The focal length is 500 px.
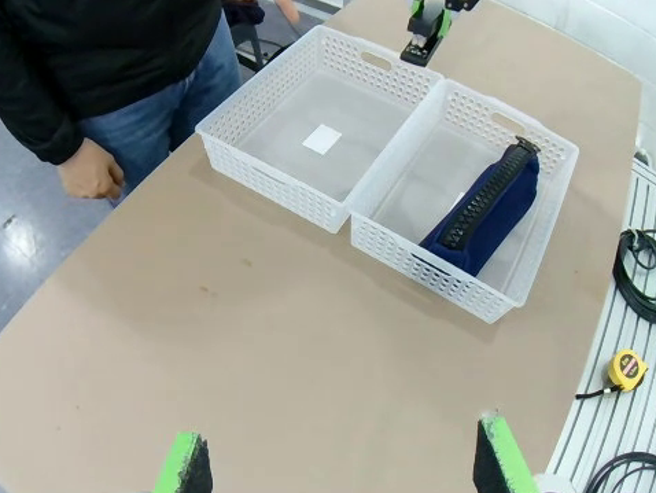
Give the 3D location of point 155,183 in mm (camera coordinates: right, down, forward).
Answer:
(-224, -84, 619)

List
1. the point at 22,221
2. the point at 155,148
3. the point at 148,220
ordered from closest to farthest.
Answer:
the point at 148,220 < the point at 155,148 < the point at 22,221

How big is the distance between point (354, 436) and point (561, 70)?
2.524 feet

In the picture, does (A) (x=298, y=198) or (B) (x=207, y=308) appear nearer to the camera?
(B) (x=207, y=308)

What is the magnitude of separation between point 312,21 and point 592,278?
2180 mm

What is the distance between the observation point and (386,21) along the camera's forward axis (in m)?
0.858

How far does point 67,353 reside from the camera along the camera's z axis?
1.597ft

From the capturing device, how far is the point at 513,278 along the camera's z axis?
555 mm

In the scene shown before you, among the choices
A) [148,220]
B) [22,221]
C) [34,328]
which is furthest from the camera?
[22,221]

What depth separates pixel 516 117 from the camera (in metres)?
0.637

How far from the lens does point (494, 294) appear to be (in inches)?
19.13

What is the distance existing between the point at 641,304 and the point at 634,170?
13.51 inches

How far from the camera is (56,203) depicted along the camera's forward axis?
5.409 feet

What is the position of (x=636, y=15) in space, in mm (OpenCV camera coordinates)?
(1152, -872, 1459)

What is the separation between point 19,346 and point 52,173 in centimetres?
149.2

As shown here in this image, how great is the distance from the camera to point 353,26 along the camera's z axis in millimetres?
839

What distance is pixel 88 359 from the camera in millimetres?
486

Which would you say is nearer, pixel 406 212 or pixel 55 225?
pixel 406 212

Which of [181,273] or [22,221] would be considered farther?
[22,221]

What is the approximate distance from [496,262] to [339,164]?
239 mm

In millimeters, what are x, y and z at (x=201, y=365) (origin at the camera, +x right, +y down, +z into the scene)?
(-132, 124, 495)

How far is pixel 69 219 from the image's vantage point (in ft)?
5.314

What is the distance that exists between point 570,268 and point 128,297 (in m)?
0.550
